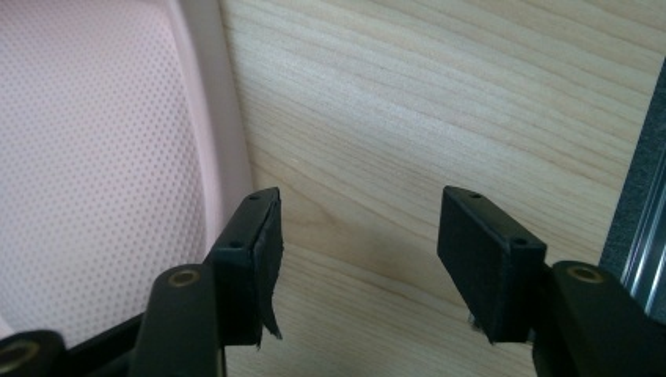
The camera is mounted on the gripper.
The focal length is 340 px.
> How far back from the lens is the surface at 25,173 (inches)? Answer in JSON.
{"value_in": 4.0}
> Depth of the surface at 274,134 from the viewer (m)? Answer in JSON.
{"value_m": 0.134}
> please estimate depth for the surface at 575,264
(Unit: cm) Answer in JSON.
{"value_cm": 6.8}
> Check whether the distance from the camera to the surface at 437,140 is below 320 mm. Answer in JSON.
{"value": true}
